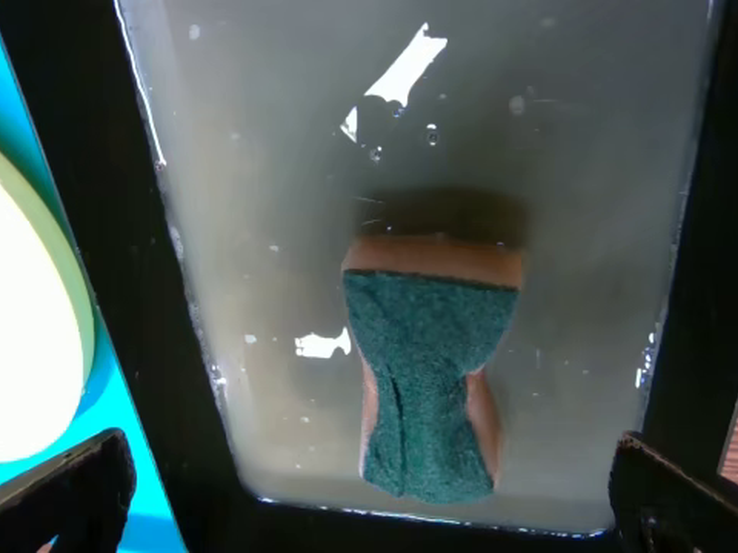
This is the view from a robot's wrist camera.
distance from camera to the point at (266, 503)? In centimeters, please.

24 cm from the camera.

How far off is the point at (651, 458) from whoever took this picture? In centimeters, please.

I'd say 8 cm.

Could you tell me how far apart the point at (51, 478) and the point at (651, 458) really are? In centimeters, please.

My estimate is 9 cm.

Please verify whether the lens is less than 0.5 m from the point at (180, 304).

yep

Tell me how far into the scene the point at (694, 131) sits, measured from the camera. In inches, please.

It's about 5 in away.

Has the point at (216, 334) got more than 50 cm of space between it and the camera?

nope

